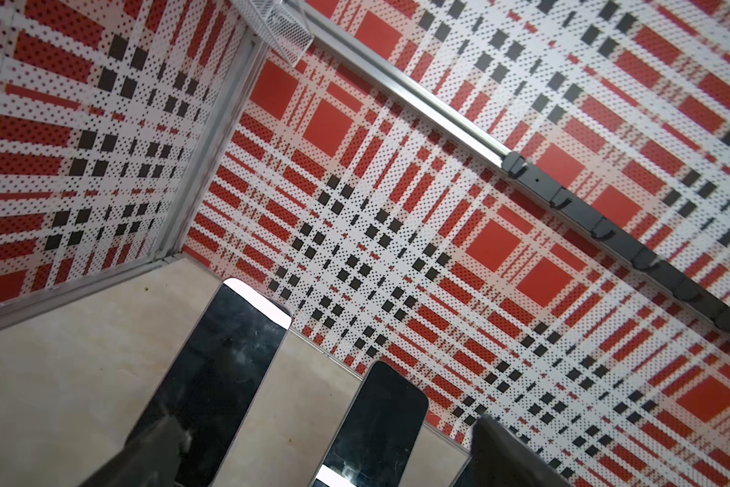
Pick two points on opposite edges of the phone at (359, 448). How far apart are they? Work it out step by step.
Actual size: about 7.1 cm
Edge pixels: (335, 436), (403, 472)
Apparent size = sqrt((403 - 335)^2 + (472 - 436)^2) = 77 px
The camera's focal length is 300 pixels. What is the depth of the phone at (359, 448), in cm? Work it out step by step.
Distance = focal length * actual size / apparent size = 300 * 7.1 / 77 = 27.7 cm
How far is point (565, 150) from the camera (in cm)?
50.0
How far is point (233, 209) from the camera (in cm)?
61.5
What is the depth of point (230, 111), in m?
0.538
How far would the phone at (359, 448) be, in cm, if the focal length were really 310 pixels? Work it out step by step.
Distance = focal length * actual size / apparent size = 310 * 7.1 / 77 = 28.6 cm
